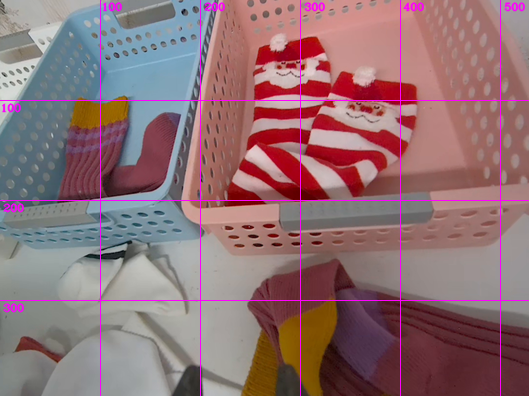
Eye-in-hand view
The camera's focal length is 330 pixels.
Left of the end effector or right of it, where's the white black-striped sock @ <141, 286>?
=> To line up with the white black-striped sock @ <141, 286>, the gripper must shift left.
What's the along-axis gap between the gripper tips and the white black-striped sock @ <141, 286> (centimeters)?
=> Moving straight along its axis, the tool tip reaches the level of the white black-striped sock @ <141, 286> after 14.9 centimeters.
